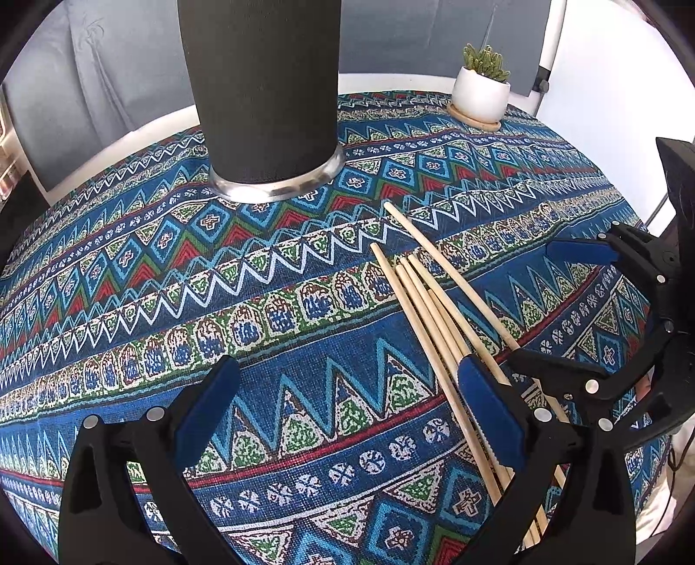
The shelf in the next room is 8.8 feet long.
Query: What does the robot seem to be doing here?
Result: Picking up thin wooden sticks
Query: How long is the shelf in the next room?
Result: 8.8 feet
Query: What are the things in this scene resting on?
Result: They are resting on a table covered with a blue patterned cloth.
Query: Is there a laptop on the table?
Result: No, there is no laptop on the table.
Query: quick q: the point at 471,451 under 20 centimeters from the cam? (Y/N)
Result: Y
